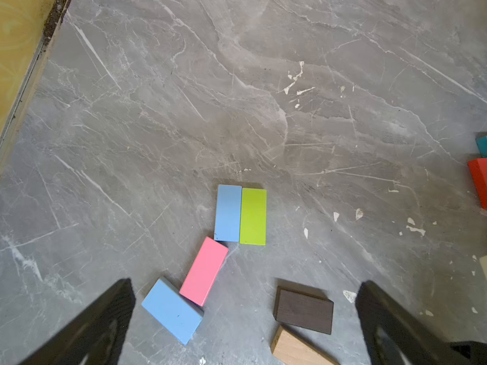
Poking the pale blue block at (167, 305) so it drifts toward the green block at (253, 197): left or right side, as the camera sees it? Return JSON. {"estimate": "left"}
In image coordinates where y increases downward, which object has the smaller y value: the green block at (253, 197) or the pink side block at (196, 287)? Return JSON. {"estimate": "the green block"}
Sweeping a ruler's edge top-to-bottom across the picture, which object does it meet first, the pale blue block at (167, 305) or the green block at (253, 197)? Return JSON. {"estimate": "the green block"}
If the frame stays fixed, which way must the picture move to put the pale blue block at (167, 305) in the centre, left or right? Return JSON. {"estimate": "right"}
